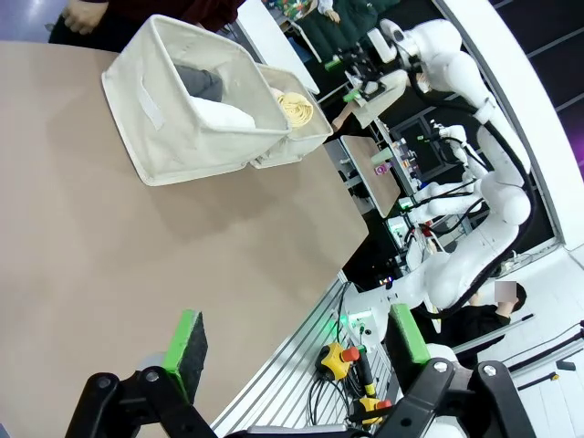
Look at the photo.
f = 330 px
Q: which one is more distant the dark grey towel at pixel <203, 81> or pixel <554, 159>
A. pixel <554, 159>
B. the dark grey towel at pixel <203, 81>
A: A
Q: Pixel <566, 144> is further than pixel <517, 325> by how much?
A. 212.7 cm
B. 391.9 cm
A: A
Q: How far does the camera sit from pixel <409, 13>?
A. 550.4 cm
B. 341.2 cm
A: B
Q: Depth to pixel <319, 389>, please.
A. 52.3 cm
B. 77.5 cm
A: B
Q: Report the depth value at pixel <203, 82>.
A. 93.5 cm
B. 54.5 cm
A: B
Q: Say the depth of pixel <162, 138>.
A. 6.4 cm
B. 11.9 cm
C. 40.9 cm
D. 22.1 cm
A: C
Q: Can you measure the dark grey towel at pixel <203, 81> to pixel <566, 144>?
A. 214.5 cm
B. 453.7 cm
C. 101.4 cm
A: B
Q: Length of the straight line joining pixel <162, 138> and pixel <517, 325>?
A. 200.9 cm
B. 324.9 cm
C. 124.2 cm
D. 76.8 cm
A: C
